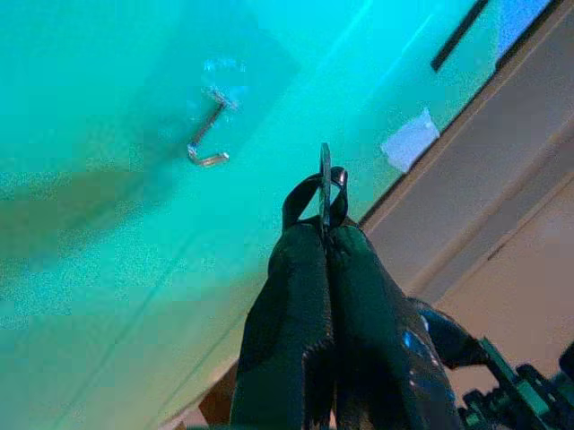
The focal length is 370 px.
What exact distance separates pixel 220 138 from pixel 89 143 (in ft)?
0.162

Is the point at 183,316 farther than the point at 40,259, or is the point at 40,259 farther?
the point at 183,316

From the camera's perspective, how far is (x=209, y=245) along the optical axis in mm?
202

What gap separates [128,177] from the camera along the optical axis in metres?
0.128

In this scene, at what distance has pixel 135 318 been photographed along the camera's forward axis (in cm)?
20.1

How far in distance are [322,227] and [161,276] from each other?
128mm

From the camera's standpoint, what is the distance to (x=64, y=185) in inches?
4.45

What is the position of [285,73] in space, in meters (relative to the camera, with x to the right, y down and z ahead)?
(-0.002, -0.056, 0.146)

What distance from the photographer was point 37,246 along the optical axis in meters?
0.122

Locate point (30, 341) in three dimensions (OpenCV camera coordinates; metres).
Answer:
(-0.109, 0.054, 0.152)

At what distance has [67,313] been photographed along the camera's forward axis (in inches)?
6.18

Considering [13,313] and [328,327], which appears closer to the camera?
[328,327]

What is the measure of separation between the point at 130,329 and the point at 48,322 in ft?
0.188

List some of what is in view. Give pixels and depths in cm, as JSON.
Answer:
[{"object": "thin flat silver key", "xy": [326, 184], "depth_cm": 9.2}]

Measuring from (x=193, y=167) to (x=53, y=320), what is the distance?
0.291ft

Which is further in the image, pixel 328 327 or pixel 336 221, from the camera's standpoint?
pixel 336 221

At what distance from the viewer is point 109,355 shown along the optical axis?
0.684 ft

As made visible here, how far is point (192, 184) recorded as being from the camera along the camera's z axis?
0.153 meters
